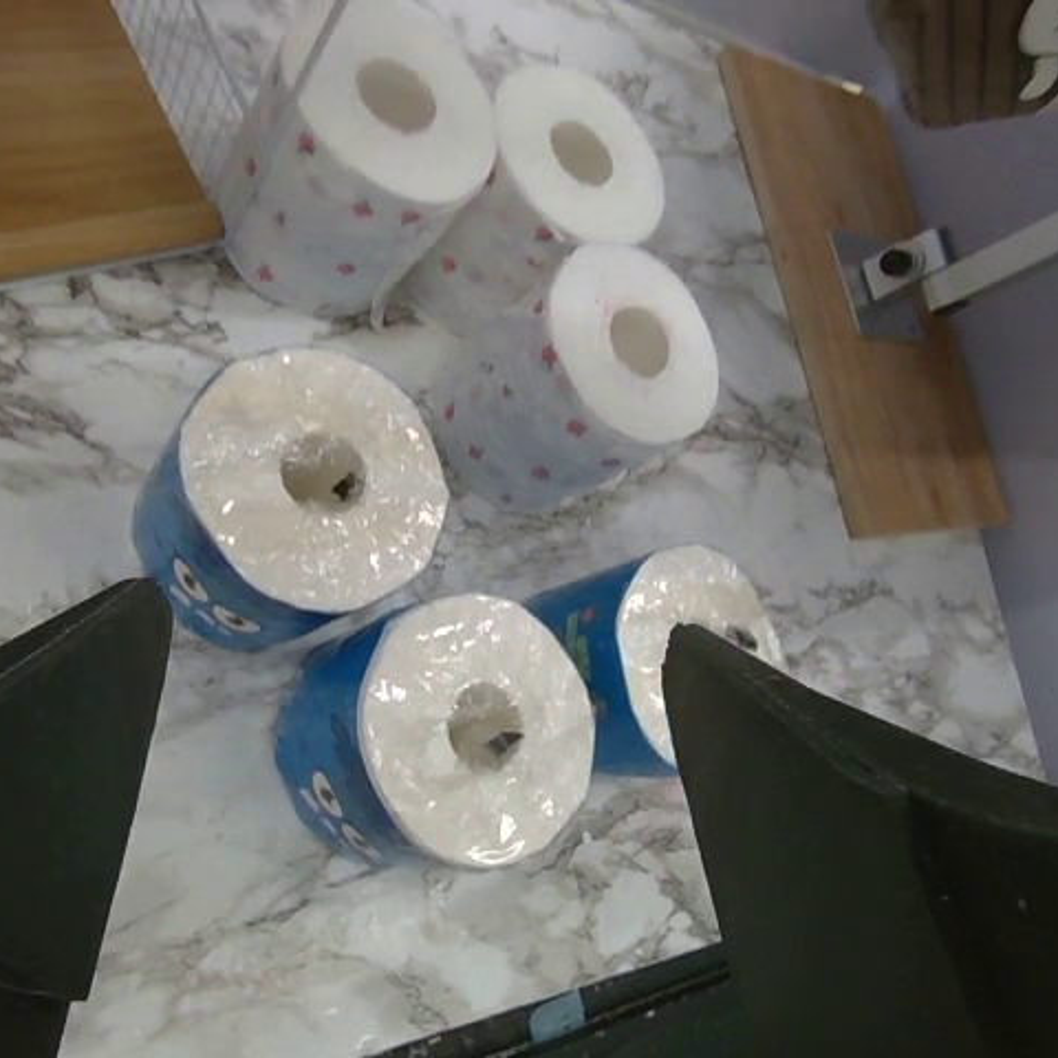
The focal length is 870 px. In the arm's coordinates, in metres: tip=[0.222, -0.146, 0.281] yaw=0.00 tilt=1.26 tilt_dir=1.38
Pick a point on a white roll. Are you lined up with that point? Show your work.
White roll: pixel (384, 153)
Where the gripper would land if it went straight down: (120, 761)
Error right in the image ≈ 0.062 m
Error up in the image ≈ 0.255 m
Image right, in the arm's axes = (cos(yaw), sin(yaw)) = (cos(0.00), sin(0.00)) = (1.000, 0.000)
Image up, in the arm's axes = (-sin(yaw), cos(yaw)) = (0.000, 1.000)
Move = error right · image right + error up · image up = 0.062 · (1.000, 0.000) + 0.255 · (0.000, 1.000) = (0.062, 0.255) m
Target = tip + move = (0.222, -0.146) + (0.062, 0.255) = (0.284, 0.109) m
Length of the move = √(0.062² + 0.255²) = 0.262 m
Lined up (within 0.02 m)? 0.262 ≥ 0.02, so no
